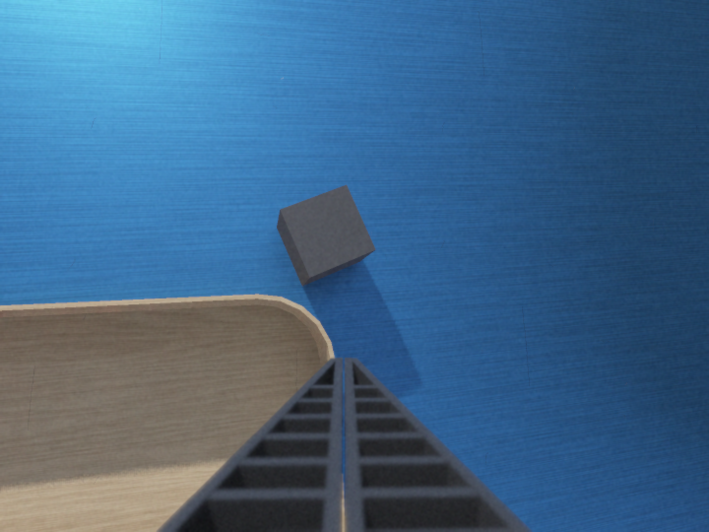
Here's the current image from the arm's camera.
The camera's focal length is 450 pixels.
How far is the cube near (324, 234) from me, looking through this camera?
Approximately 25.8 centimeters.
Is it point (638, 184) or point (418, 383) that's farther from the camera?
Point (638, 184).
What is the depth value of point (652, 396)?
Approximately 33.7 centimeters.
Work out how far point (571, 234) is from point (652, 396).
Approximately 13.5 centimeters.
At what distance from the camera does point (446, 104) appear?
Approximately 33.9 centimeters.
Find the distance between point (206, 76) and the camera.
Approximately 30.2 centimeters.
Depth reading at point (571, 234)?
Approximately 34.4 centimeters.
